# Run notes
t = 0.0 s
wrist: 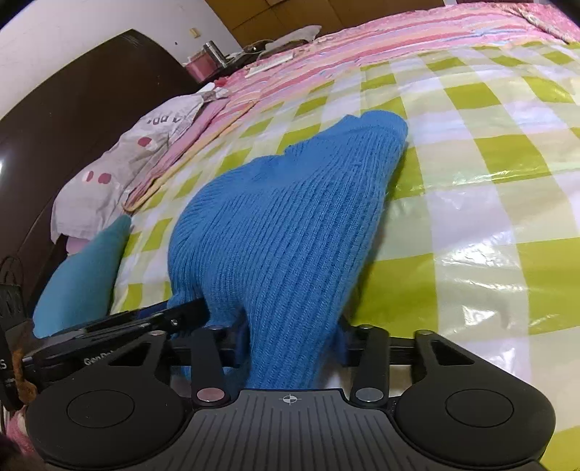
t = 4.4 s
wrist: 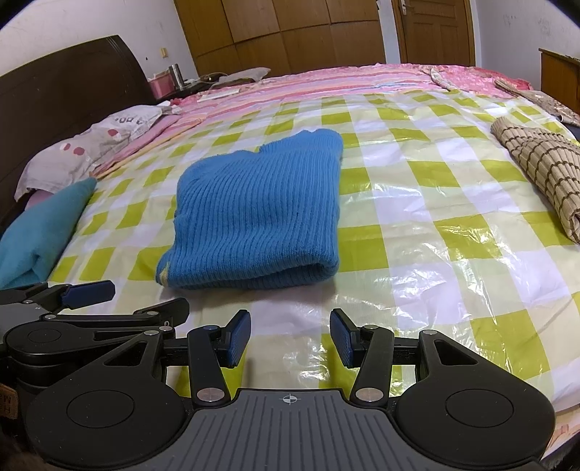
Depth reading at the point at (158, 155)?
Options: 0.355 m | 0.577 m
0.577 m
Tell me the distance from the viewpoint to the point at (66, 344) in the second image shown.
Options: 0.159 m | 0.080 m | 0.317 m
0.080 m
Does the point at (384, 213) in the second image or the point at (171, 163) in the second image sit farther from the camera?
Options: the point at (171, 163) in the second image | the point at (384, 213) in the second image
the point at (171, 163) in the second image
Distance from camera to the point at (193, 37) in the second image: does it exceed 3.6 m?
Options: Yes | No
No
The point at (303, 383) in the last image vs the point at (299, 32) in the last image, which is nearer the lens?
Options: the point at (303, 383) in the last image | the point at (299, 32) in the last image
the point at (303, 383) in the last image
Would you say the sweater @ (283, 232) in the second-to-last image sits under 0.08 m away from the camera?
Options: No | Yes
No
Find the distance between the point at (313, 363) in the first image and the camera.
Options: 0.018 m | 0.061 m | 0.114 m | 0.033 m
0.114 m
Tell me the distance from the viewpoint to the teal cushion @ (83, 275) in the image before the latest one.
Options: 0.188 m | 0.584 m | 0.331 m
0.331 m
